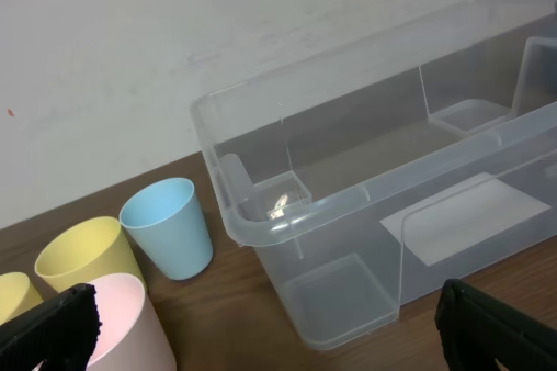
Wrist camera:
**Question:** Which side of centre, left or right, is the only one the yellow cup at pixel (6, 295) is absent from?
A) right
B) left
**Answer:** A

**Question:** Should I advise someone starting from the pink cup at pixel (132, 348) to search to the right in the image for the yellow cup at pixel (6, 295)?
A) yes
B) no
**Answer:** B

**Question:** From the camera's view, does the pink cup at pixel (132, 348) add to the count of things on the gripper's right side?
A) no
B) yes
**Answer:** A

